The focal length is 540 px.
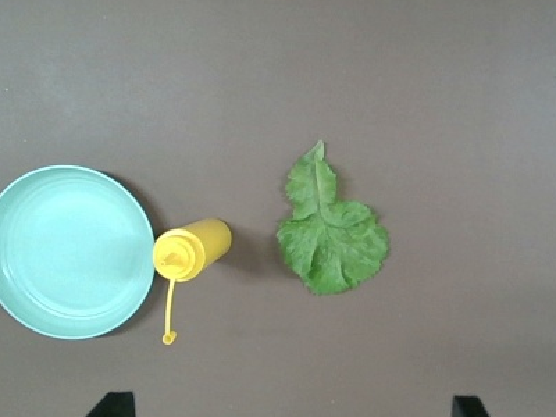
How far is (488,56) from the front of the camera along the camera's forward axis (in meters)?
0.576

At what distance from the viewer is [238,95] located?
0.614 m

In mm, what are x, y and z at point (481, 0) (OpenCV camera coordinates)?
(224, -229, 572)

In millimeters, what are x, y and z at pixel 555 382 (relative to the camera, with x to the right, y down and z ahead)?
(324, 205, 596)

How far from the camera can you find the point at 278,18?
0.601m

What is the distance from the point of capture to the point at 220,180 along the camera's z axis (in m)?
0.625

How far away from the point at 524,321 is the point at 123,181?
491mm

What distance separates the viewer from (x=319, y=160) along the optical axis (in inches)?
23.54

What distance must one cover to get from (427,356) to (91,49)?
1.712 ft

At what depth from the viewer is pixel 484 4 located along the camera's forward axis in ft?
1.876

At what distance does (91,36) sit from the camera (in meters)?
0.630

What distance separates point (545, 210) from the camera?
58.2cm

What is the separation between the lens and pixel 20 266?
0.653m

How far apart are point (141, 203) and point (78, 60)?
176mm

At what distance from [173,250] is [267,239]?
0.165 m

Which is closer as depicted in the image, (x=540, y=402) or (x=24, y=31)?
(x=540, y=402)

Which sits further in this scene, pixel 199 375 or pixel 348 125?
pixel 199 375

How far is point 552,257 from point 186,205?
424 millimetres

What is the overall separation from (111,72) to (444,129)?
38.1 centimetres

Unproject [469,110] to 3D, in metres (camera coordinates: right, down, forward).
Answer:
(0.214, -0.110, 0.583)
